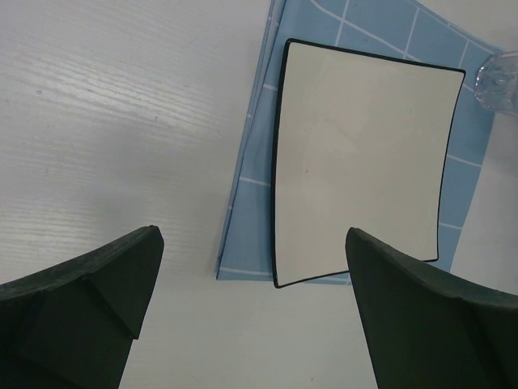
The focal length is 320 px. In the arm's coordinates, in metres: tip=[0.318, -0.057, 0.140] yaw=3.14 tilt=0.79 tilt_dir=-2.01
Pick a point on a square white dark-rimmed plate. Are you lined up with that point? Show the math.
Square white dark-rimmed plate: pixel (364, 119)
Going straight down, the gripper lands at: (196, 188)
Offset right in the picture ≈ 0.169 m
Offset up in the picture ≈ 0.059 m
Picture right, in the arm's axes = (cos(yaw), sin(yaw)) = (cos(3.14), sin(3.14)) = (-1.000, 0.002)
Picture up, in the arm's axes = (-sin(yaw), cos(yaw)) = (-0.002, -1.000)
Move = offset right · picture right + offset up · picture up = 0.169 · (-1.000, 0.002) + 0.059 · (-0.002, -1.000) = (-0.169, -0.059) m
Goal = tip + move = (0.318, -0.057) + (-0.169, -0.059) = (0.149, -0.116) m
Length of the move = √((-0.169)² + (-0.059)²) = 0.179 m
Lined up (within 0.02 m)? 0.179 ≥ 0.02, so no
